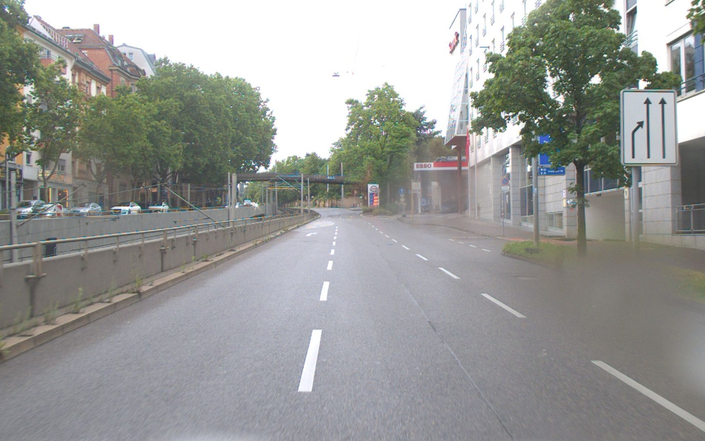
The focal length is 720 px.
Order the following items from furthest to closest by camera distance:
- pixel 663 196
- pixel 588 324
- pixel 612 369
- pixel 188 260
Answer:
pixel 663 196, pixel 188 260, pixel 588 324, pixel 612 369

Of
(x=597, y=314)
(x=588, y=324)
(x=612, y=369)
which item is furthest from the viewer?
(x=597, y=314)

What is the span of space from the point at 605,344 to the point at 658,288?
5462 mm

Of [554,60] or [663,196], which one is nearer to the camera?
[554,60]

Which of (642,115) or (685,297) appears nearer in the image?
(685,297)

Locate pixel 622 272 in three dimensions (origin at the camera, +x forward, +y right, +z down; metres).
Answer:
(15.35, 5.85, 1.08)

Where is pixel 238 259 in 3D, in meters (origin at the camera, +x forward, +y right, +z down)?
(20.71, -3.25, 1.05)

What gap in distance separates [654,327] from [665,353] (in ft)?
5.39

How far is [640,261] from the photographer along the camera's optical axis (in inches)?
713

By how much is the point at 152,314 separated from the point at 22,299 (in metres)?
1.84

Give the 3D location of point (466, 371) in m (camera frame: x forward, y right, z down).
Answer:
(6.76, 1.08, 1.35)

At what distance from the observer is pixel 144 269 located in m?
14.2

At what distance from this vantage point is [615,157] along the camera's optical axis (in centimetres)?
1812

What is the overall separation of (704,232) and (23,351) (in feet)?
71.7

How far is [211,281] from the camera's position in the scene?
14560 mm

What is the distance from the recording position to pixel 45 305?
30.9 ft

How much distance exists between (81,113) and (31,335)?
68.6 m

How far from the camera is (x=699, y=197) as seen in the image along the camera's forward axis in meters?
27.4

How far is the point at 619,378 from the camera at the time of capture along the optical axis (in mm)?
6479

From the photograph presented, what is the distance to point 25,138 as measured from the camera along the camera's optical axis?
64471 millimetres

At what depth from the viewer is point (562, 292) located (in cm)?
1304

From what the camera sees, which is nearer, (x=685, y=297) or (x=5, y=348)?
(x=5, y=348)

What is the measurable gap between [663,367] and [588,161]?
1436cm
